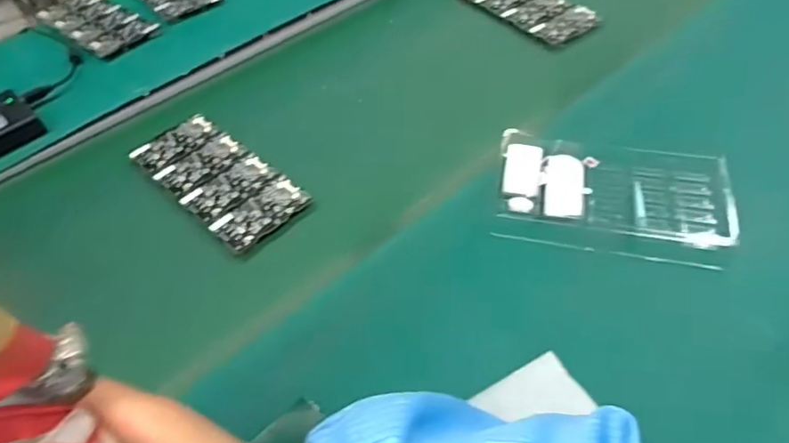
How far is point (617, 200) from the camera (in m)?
0.49
